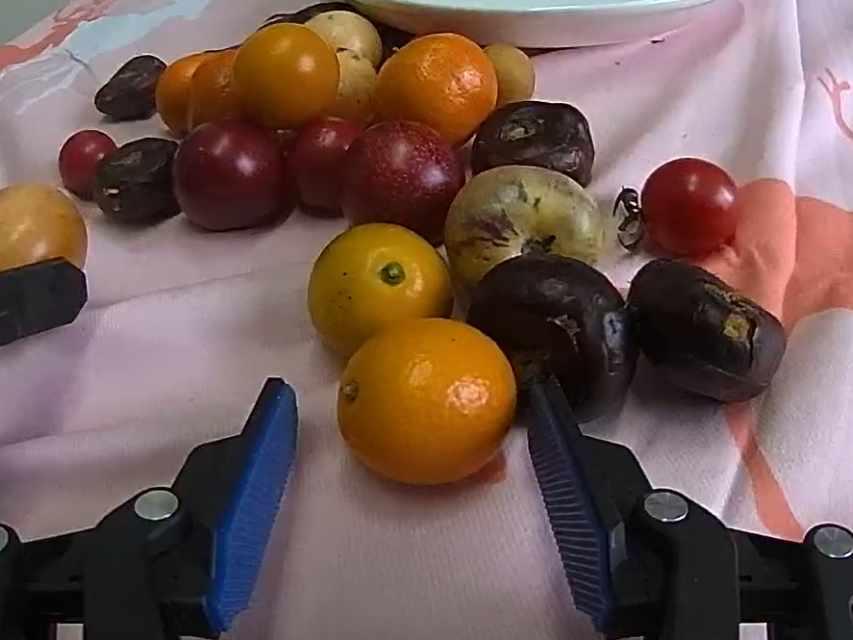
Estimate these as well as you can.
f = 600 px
(1) Suppose you list the objects from nearest to farthest relative to the camera. Is the red tomato near [690, 197] listed earlier than the orange near [429, 393]?
Solution: no
(2) Suppose someone stood far beyond both objects, looking straight back toward the camera. Which would be nearer to them, the red tomato near [690, 197] or the orange near [429, 393]?
Solution: the red tomato
(3) To carry the red tomato near [690, 197] over to the orange near [429, 393], should the arm head toward the left side of the frame?
Solution: yes
(4) If the arm swaps the places of the orange near [429, 393] and the red tomato near [690, 197], which way does the orange near [429, 393] travel in the image, left or right?
Solution: right
